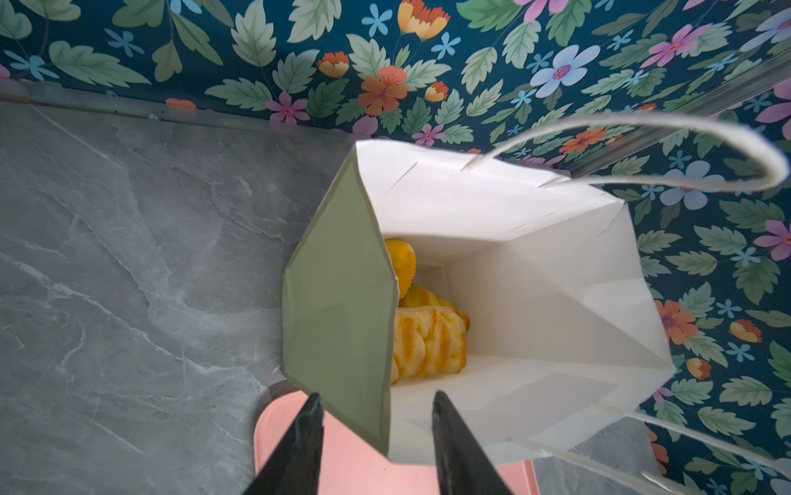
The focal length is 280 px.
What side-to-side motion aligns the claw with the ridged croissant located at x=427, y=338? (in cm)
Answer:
4.8 cm to the right
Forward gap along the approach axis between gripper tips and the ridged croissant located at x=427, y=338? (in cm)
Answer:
13.7 cm
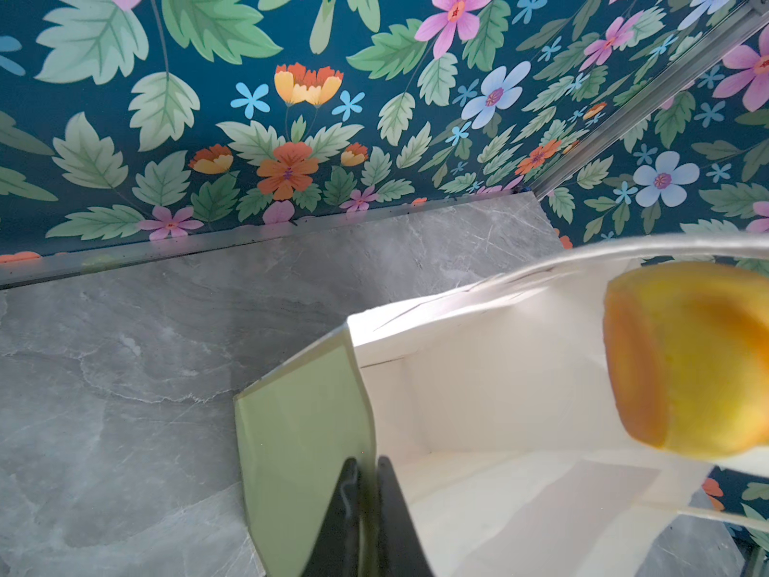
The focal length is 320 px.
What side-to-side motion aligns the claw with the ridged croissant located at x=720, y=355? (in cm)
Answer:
10.0 cm to the right
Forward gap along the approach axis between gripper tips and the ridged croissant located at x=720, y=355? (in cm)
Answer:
1.1 cm
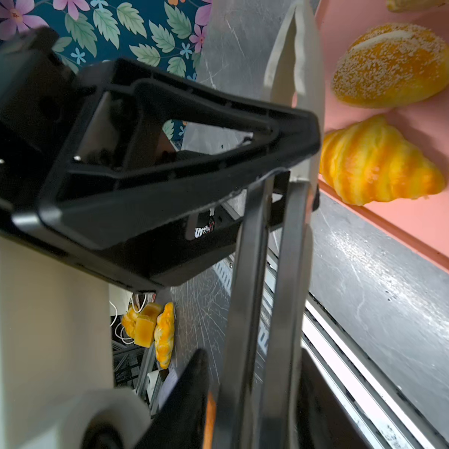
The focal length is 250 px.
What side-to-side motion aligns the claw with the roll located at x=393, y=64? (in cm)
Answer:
12.5 cm to the right
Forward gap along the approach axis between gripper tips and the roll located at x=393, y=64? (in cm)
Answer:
18.2 cm
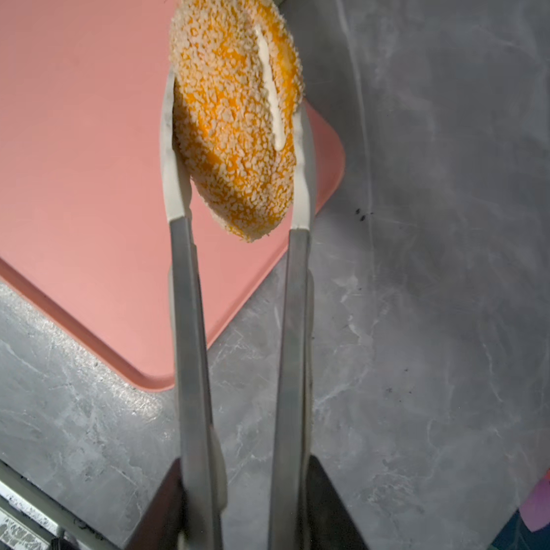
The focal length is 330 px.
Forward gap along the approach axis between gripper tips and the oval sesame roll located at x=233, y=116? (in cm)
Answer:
6.9 cm
